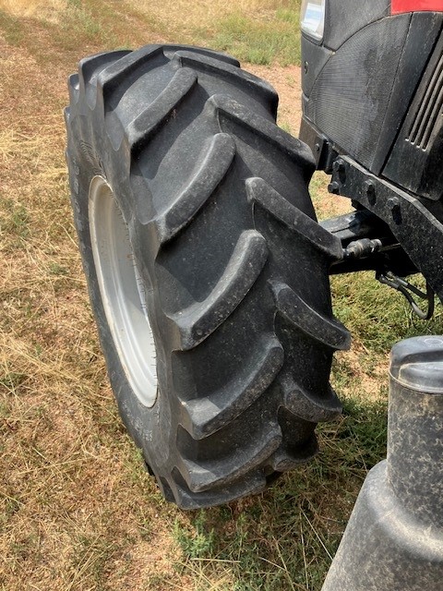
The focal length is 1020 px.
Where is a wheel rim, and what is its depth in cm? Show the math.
Position in the image: (122, 291)
Edge pixels: (96, 176), (148, 405)
Size in pixels = sqrt((148 - 96)**2 + (405 - 176)**2) = 235 px
Real size ~ 74.4 cm
Depth = focal length * real size / size in pixels = 1020 * 74.4 / 235 = 322.9 cm
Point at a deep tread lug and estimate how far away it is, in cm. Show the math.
Position in the image: (223, 292)
Edge pixels: (179, 348), (264, 239)
Size in pixels = sqrt((264 - 179)**2 + (348 - 239)**2) = 138 px
Real size ~ 30.8 cm
Depth = focal length * real size / size in pixels = 1020 * 30.8 / 138 = 227.7 cm
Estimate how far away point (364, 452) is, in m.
3.20
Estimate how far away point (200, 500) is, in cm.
252.6
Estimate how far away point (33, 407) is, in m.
3.30
